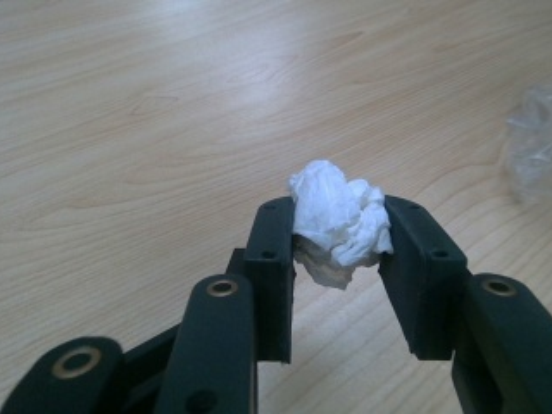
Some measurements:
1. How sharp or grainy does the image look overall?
Slightly soft and grainy
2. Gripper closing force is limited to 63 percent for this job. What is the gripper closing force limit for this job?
The gripper closing force is limited to 63 percent.
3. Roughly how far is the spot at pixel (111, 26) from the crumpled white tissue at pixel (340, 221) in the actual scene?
29.3 centimeters
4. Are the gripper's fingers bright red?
No, the gripper's fingers are black.
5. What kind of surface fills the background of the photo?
A light wood-grain surface
